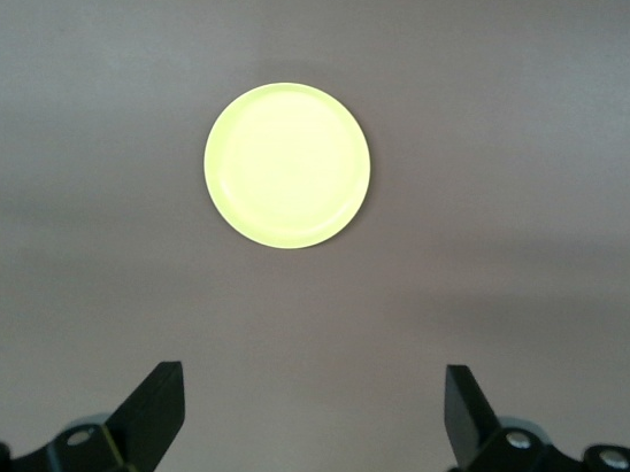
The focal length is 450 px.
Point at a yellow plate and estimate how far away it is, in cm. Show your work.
Location: (285, 161)
Endpoints: (205, 165), (369, 165)
Size in pixels = 369 - 205 = 164 px
Actual size ~ 18.6 cm
Depth = focal length * actual size / size in pixels = 450 * 18.6 / 164 = 51.0 cm
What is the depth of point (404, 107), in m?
0.501
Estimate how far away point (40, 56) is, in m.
0.499
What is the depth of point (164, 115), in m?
0.508
